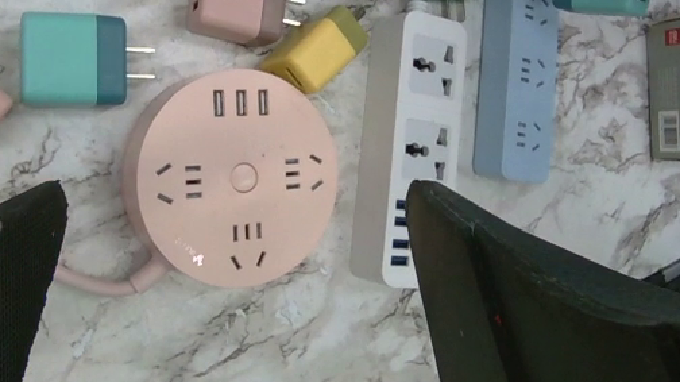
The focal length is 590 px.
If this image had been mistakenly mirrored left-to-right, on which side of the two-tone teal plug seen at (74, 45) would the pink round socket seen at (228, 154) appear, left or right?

left

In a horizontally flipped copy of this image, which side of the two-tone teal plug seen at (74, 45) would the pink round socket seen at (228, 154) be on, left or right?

left

